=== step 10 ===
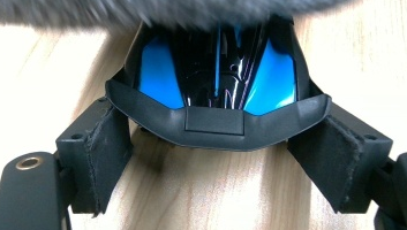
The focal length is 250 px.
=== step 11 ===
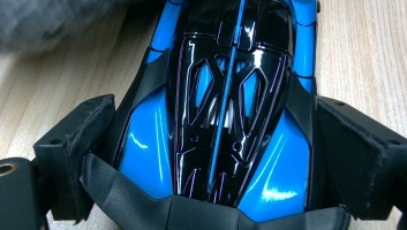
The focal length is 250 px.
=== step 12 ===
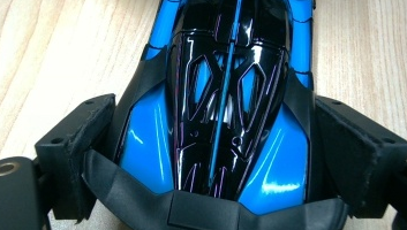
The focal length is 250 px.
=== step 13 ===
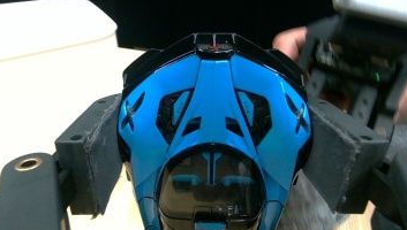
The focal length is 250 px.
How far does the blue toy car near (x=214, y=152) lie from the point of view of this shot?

approx. 8.3 cm

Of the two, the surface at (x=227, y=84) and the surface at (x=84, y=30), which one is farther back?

the surface at (x=84, y=30)

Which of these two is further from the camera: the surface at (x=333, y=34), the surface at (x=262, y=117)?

the surface at (x=333, y=34)

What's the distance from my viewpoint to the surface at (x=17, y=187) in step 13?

approx. 5.9 cm

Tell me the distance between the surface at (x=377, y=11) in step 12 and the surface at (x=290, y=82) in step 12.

approx. 10.2 cm

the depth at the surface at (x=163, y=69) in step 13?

approx. 8.2 cm

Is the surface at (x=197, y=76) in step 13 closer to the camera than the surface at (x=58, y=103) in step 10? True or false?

true

